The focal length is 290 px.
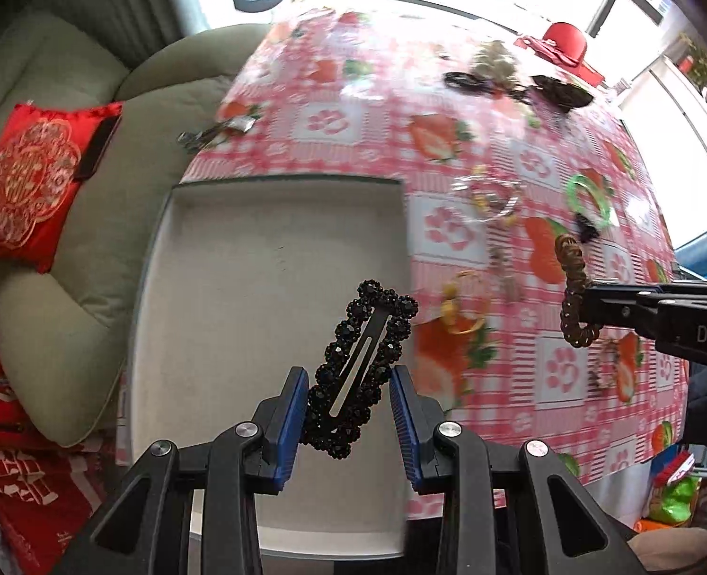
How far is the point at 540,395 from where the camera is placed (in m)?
0.22

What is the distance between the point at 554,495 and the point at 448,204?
10.17 inches

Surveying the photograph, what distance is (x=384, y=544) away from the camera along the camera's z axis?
152 millimetres

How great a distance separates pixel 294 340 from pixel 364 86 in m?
0.33

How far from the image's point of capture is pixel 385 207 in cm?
25.2

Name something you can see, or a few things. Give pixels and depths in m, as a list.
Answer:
- white tray (233,260): 0.234 m
- black beaded hair clip (365,369): 0.122 m

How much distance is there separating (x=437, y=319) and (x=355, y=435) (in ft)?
0.46

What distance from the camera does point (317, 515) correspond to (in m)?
0.18

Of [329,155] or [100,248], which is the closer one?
[329,155]

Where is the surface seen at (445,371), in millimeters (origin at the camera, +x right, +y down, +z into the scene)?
(74, 67, 220)

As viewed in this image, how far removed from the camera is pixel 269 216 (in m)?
0.25

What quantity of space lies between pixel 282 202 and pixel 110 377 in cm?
38.8

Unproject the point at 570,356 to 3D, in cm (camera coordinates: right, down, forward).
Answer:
(21.7, 6.6, 22.6)

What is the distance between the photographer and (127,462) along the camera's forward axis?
15.9 centimetres

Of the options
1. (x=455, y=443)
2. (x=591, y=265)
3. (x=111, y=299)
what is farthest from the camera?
(x=111, y=299)

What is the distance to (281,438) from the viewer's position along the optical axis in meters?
0.07

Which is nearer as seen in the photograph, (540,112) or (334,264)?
(334,264)

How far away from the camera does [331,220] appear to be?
0.25 metres
